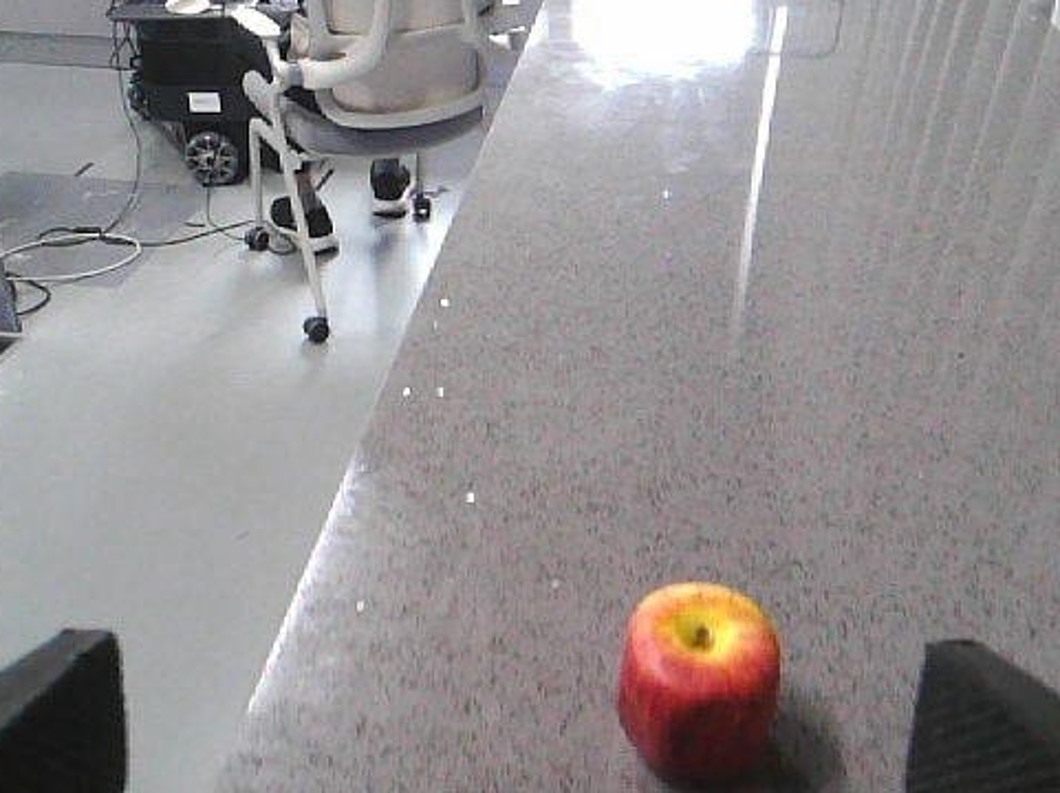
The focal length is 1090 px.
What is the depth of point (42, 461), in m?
2.069
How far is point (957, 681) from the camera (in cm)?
11.1
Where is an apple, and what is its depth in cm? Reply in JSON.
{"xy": [701, 681], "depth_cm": 41.5}
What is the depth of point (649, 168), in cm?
101.6
